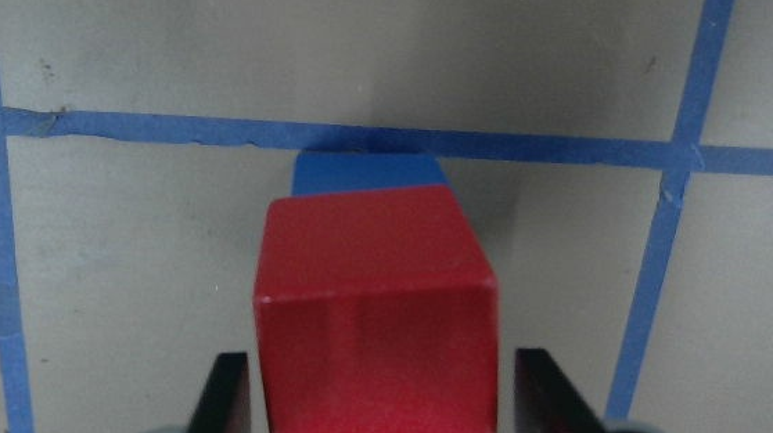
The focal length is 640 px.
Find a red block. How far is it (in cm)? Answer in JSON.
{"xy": [374, 300], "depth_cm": 12.8}
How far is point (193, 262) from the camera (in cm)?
23.2
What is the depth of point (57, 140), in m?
0.217
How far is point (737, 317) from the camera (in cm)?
24.5
